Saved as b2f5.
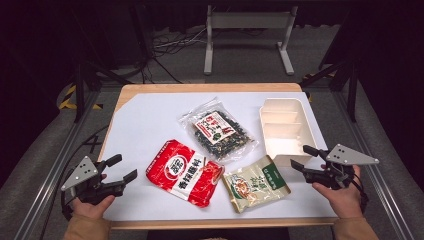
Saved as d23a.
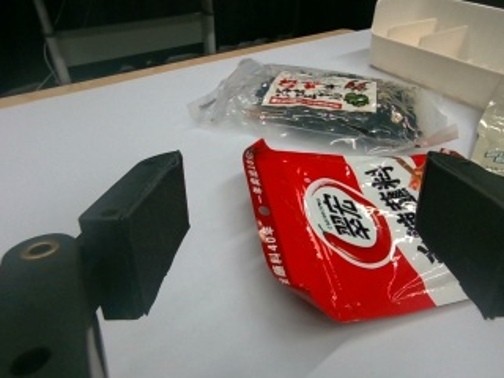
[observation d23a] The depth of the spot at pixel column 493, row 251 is seventy-five millimetres.
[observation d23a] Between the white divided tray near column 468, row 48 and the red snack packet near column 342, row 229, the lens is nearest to the red snack packet.
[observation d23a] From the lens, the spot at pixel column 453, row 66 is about four hundred nine millimetres away.
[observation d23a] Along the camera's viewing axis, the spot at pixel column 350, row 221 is two hundred forty-seven millimetres out.
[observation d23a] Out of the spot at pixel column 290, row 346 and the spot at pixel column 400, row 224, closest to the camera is the spot at pixel column 290, row 346.
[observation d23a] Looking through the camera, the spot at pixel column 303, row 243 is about two hundred thirteen millimetres away.
